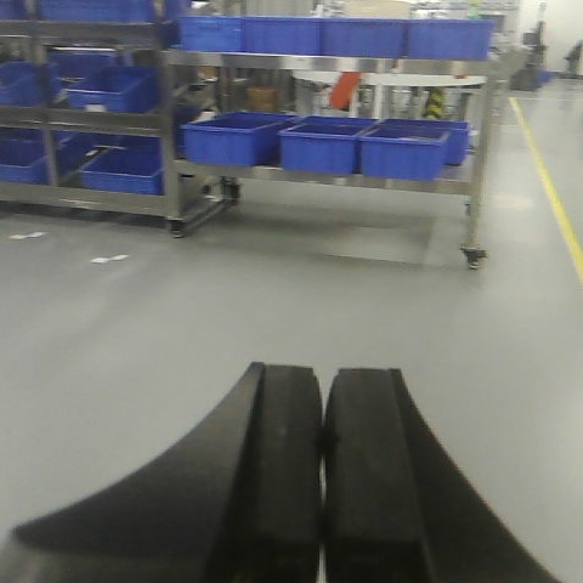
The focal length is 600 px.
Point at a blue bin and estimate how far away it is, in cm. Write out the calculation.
Location: (435, 39)
Endpoints: (408, 40), (490, 40)
Span in pixels = 490 - 408 = 82 px
True span ≈ 31.6 cm
Depth = focal length * true span / span in pixels = 600 * 31.6 / 82 = 231.2 cm
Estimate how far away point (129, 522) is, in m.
0.07
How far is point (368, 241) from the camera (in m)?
3.02
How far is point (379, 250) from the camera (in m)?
2.89
